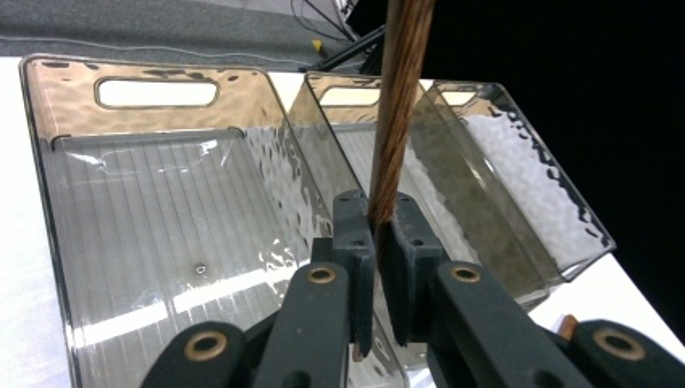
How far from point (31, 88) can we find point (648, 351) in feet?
0.99

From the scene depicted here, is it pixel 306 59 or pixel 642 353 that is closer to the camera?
pixel 642 353

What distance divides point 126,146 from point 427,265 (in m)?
0.29

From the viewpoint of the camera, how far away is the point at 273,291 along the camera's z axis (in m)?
0.28

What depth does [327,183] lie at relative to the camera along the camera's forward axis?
306mm

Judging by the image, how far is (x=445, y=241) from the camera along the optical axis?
394 mm

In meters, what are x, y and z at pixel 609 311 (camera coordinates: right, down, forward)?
(0.372, 0.162, 0.483)

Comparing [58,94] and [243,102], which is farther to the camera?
[243,102]

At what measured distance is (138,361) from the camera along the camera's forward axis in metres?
0.22

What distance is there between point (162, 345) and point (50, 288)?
0.248 feet

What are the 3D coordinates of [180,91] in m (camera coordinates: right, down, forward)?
(-0.131, -0.083, 0.282)

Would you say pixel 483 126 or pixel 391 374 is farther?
pixel 483 126

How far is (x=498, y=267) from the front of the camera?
1.170ft

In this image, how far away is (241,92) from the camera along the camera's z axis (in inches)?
12.05

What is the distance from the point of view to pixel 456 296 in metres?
0.06

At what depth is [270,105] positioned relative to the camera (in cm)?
29.6

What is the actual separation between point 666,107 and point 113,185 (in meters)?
1.03
